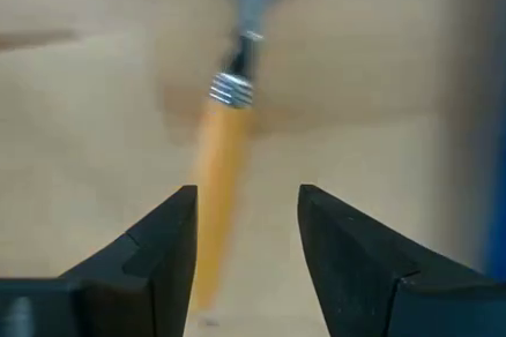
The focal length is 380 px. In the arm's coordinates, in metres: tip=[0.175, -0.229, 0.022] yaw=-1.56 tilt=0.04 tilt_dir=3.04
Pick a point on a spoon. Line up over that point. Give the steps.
Spoon: at (227, 147)
Spot straight below the gripper: (246, 153)
Gap right in the picture ≈ -0.007 m
Gap up in the picture ≈ 0.004 m
Picture right, in the arm's axes = (cos(yaw), sin(yaw)) = (cos(-1.56), sin(-1.56)) = (0.011, -1.000)
Picture up, in the arm's axes = (-sin(yaw), cos(yaw)) = (1.000, 0.011)
Move = gap right · picture right + gap up · picture up = -0.007 · (0.011, -1.000) + 0.004 · (1.000, 0.011) = (0.004, 0.007) m
Goal = tip + move = (0.175, -0.229) + (0.004, 0.007) = (0.179, -0.222) m
Length of the move = √(0.004² + 0.007²) = 0.008 m
Lined up to begin with (within 0.02 m)? 0.008 < 0.02, so yes
